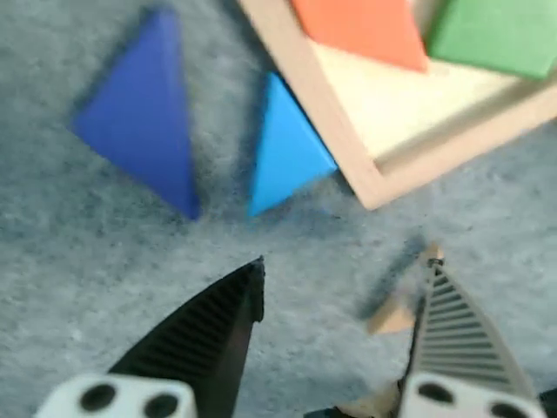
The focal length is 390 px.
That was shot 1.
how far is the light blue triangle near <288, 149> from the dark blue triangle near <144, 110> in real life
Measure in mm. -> roughly 43 mm
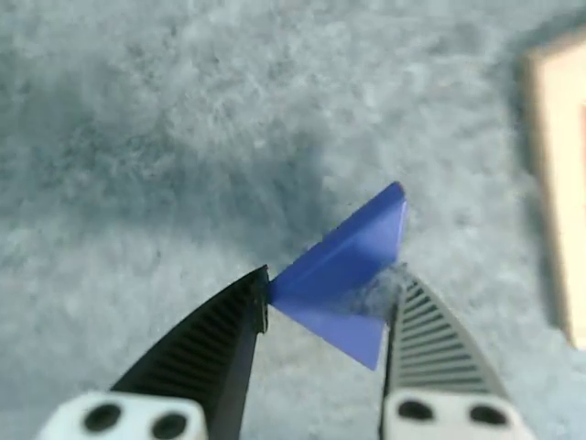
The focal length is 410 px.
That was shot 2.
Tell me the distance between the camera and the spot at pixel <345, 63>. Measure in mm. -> roughly 105 mm
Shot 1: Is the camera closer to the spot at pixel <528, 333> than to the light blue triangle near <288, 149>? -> nope
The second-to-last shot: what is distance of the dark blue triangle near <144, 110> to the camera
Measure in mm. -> roughly 113 mm
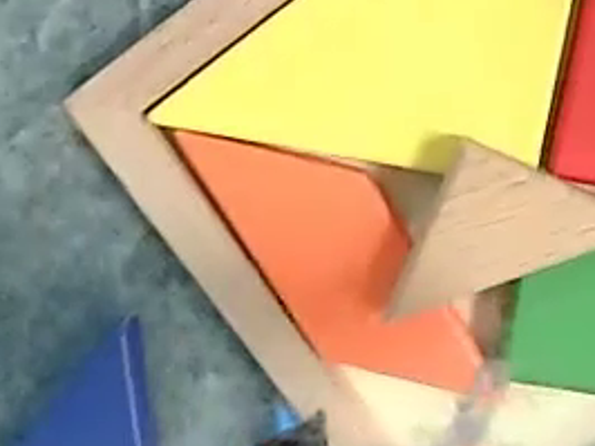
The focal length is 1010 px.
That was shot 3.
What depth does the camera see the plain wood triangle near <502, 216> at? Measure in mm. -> roughly 165 mm
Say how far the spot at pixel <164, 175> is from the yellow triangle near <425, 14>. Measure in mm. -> roughly 54 mm
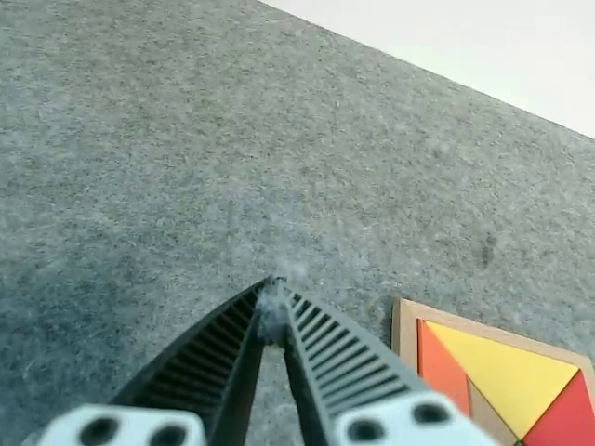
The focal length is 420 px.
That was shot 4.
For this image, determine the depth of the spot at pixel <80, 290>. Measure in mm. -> roughly 191 mm
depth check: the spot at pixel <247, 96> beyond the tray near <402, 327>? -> yep
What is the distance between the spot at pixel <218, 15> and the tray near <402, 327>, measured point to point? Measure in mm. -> roughly 305 mm
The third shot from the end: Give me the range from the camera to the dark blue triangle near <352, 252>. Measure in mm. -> roughly 114 mm
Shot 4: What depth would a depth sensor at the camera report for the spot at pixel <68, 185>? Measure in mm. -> roughly 221 mm
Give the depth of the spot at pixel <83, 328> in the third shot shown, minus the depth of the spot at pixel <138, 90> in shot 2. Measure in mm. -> 92 mm
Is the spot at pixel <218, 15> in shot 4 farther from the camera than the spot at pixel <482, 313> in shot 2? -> yep
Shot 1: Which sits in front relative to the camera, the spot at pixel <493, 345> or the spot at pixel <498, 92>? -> the spot at pixel <493, 345>
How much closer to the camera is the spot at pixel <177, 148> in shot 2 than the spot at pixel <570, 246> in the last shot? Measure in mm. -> 195 mm
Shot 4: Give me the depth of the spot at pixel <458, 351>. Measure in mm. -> roughly 217 mm
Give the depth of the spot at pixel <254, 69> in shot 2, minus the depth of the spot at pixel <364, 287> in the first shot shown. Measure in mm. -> -52 mm
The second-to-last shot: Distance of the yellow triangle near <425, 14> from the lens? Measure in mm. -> roughly 168 mm
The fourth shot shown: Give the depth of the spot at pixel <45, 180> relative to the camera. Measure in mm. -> roughly 220 mm
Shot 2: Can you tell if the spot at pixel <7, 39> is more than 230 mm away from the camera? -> nope
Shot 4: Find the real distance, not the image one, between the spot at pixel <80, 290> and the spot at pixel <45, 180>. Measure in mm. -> roughly 68 mm
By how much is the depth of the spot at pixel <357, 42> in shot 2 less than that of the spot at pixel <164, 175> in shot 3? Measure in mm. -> 80 mm
